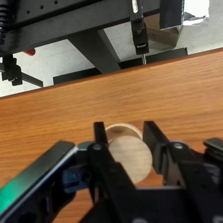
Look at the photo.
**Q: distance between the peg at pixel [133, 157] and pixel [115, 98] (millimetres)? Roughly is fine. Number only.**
148

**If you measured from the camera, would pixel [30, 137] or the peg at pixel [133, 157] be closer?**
peg at pixel [133, 157]

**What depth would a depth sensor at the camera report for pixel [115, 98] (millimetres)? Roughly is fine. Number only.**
288

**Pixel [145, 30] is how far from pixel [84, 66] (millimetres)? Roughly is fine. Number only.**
758

